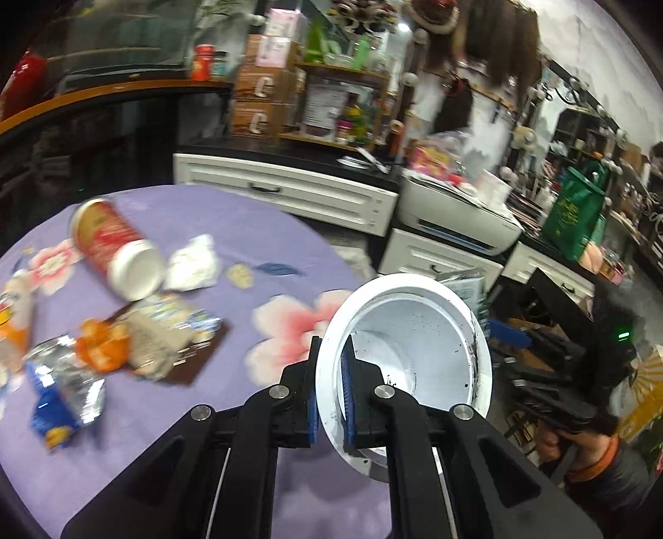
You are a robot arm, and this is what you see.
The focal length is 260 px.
Input: Order the brown wrapper at column 170, row 332 and the spot at column 446, row 335 by distance to the camera: which is closest?
Output: Pretty sure it's the spot at column 446, row 335.
Input: Report the depth value at the white paper cup at column 415, row 348. I need it in cm. A rough figure will do.
Output: That's 13 centimetres.
Input: Compute the depth of the crumpled tissue at column 193, row 263 in camera coordinates. I need it in cm. A rough figure will do.
Output: Depth: 26 centimetres.
